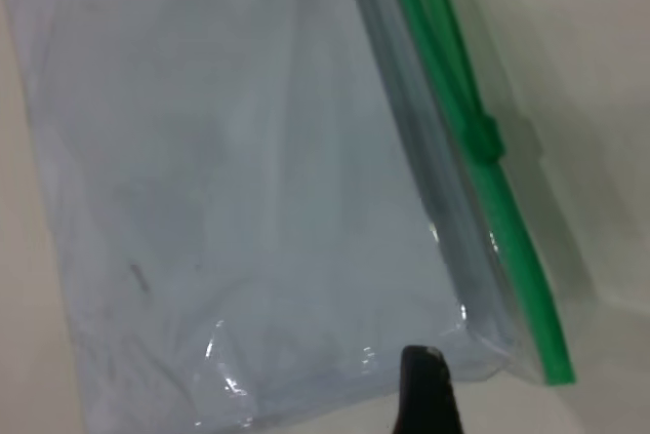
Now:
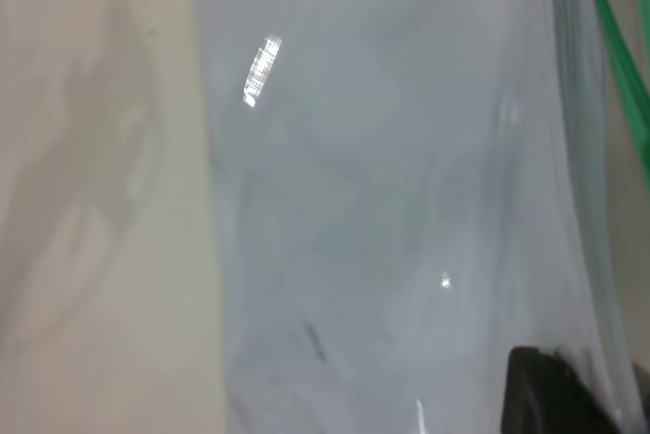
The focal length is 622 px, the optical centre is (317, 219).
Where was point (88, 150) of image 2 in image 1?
out of view
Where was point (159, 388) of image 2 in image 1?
[54, 338]
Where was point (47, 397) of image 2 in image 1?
out of view
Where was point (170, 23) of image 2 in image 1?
out of view
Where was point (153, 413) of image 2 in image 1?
[56, 363]
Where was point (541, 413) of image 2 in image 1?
on the gripper
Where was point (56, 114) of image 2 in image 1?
out of view
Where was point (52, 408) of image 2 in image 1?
out of view
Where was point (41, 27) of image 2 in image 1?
out of view
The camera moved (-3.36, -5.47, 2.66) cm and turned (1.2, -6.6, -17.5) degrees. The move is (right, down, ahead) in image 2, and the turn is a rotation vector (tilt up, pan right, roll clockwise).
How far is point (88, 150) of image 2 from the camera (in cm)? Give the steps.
Match in image 1: out of view, so can't triangulate
Depth by eye: about 41.4 cm
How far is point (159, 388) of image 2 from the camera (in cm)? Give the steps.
Match in image 1: (54, 338)
Lens distortion: small
Without the rotation = (54, 338) rotated by (-1.2, 6.6, 17.5) degrees = (109, 275)
Disparity in y = 275 - 388 = -113 px
Pixels from centre = 275 - 219 = 56 px
Depth = (focal length * move down - pixels from centre * move ahead) / disparity = (622 * (-5.47) - 56 * 2.66) / (-113) = (-3402.34 - 148.96) / (-113) = -3551.3 / (-113) = 31.4 cm
